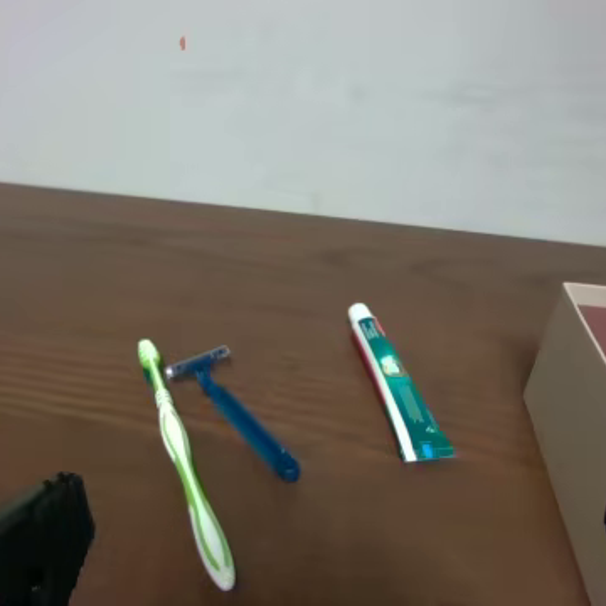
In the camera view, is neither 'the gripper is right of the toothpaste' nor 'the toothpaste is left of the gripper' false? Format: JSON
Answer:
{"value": "no"}
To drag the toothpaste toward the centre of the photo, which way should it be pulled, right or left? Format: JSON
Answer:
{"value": "left"}
